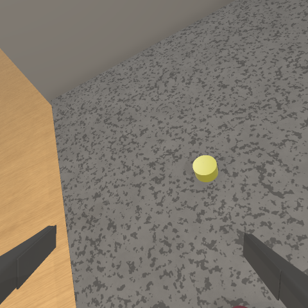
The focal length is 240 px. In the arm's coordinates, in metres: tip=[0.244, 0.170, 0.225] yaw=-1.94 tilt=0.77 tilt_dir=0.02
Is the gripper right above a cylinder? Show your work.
Cylinder: pixel (205, 168)
Going straight down, the gripper lands at: (214, 296)
Offset right in the picture ≈ 0.012 m, after correcting for the viewing angle (in raw pixels, the point is left of the landing spot)
Offset up in the picture ≈ 0.214 m
Picture right, in the arm's axes = (cos(yaw), sin(yaw)) = (cos(-1.94), sin(-1.94)) = (-0.361, -0.933)
Picture up, in the arm's axes = (-sin(yaw), cos(yaw)) = (0.933, -0.361)
Move = offset right × picture right + offset up × picture up = 0.012 × (-0.361, -0.933) + 0.214 × (0.933, -0.361) = (0.195, -0.088) m
New position = tip + move = (0.244, 0.170) + (0.195, -0.088) = (0.439, 0.082) m
Length of the move = √(0.195² + (-0.088)²) = 0.214 m
Lined up (within 0.02 m)? 0.214 ≥ 0.02, so no
